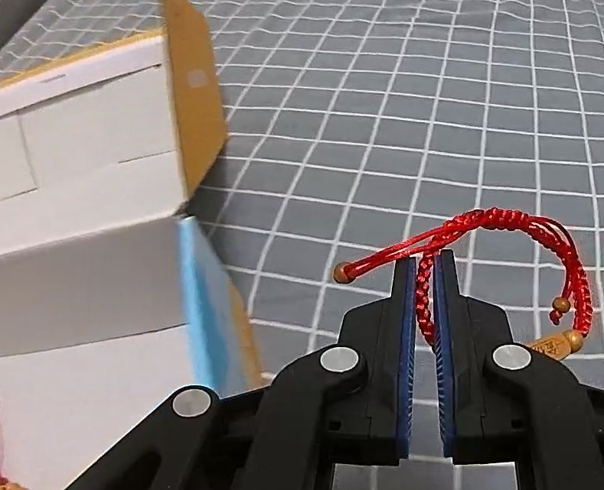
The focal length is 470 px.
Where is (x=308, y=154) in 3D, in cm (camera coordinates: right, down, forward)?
(0.5, -8.1, 41.7)

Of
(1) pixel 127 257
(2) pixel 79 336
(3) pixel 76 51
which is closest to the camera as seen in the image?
(1) pixel 127 257

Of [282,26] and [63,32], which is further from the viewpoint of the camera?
[63,32]

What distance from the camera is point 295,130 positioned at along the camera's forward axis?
43.7 centimetres

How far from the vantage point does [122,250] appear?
255 mm

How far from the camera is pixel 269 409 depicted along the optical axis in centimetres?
7.1

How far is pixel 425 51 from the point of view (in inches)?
19.21

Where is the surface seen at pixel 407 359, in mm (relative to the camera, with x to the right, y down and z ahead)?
(19, 22, 84)

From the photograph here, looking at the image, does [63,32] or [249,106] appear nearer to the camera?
[249,106]

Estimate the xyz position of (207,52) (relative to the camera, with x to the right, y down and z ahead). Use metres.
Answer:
(-0.088, -0.161, 0.381)

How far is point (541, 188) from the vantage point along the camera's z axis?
0.353 metres

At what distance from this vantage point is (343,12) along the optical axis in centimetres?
56.0

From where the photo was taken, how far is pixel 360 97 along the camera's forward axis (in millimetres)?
451

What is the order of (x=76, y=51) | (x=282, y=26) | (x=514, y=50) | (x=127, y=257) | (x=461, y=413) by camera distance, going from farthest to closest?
(x=76, y=51) > (x=282, y=26) > (x=514, y=50) > (x=127, y=257) > (x=461, y=413)

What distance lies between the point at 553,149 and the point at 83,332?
42.5cm

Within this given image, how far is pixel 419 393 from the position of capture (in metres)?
0.284

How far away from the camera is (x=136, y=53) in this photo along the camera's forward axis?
16.32 inches

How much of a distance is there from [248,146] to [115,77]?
15.5 centimetres

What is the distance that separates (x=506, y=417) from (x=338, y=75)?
1.524 ft

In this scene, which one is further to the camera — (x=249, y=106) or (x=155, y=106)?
(x=249, y=106)

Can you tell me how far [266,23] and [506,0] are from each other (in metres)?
0.329

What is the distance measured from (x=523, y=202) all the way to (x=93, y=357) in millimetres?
365

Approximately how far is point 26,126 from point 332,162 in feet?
1.086
